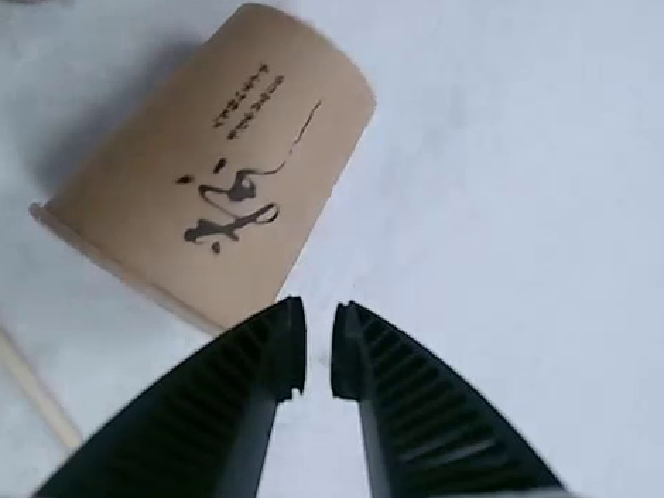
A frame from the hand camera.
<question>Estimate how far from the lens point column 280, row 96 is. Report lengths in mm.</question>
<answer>From the lens, point column 280, row 96 is about 175 millimeters away.</answer>
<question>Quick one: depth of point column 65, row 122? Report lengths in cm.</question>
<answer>From where the picture was taken, point column 65, row 122 is about 21.3 centimeters away.</answer>
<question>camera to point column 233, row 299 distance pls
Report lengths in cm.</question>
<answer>Point column 233, row 299 appears at a camera distance of 16.8 centimeters.</answer>
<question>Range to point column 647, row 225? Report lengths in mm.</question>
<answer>The camera is separated from point column 647, row 225 by 292 millimeters.</answer>
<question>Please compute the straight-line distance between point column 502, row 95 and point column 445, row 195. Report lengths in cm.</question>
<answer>The actual distance between point column 502, row 95 and point column 445, row 195 is close to 4.7 centimeters.</answer>
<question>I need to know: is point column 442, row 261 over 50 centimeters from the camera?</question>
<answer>Nope</answer>
